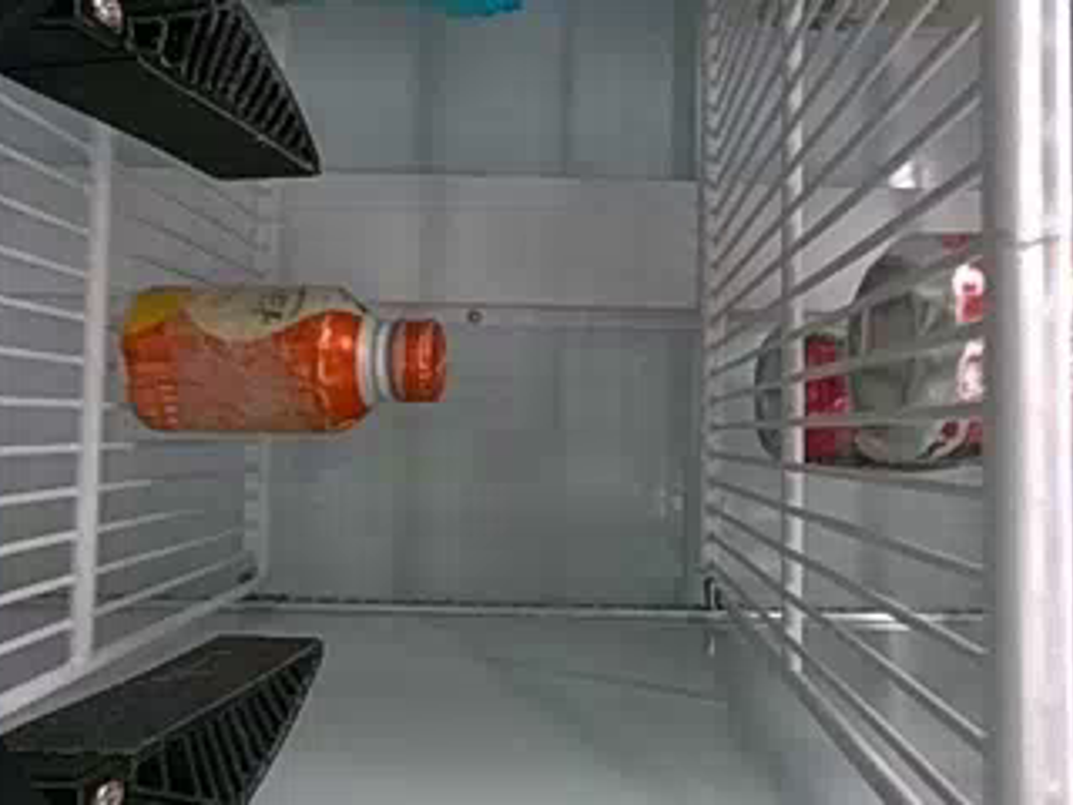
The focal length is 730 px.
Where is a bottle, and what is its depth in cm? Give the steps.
Location: (253, 360)
Edges: (125, 360), (444, 360)
Apparent size = 444 − 125 = 319 px
True size ≈ 13.2 cm
Depth = focal length × true size ÷ apparent size = 730 × 13.2 ÷ 319 = 30.2 cm
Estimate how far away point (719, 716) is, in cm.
29.1
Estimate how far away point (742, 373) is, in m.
0.45
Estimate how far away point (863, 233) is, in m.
0.47
